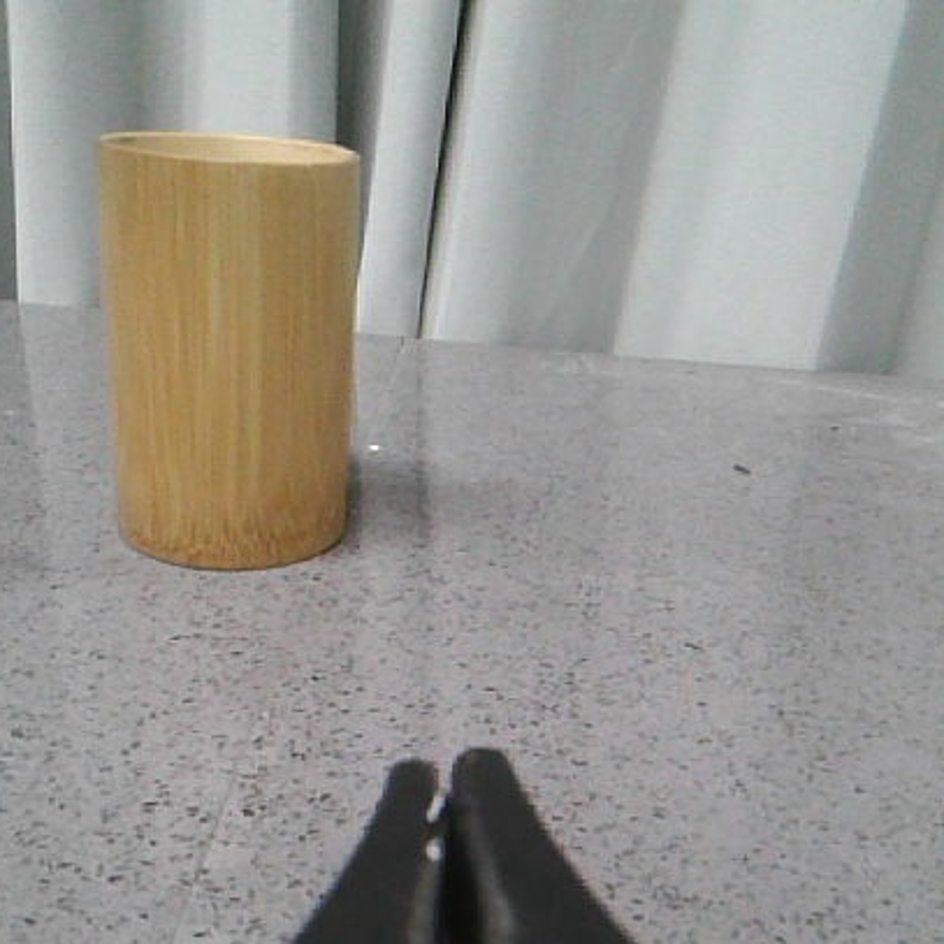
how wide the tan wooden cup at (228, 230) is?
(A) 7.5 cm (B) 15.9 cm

(A)

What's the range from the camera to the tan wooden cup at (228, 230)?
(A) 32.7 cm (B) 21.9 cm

(A)

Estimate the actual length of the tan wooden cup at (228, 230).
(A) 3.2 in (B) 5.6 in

(B)

